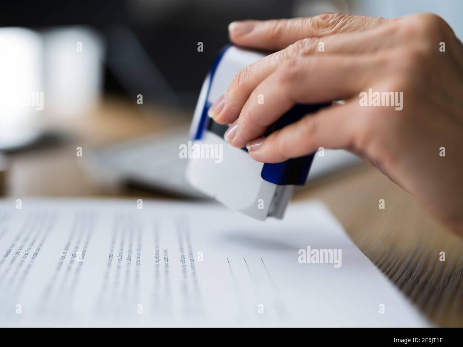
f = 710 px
[request] The self-inking stamp at x=235, y=161 is how far from the camera? Measure in mm. A rough figure will do.
[reply] 353 mm, roughly.
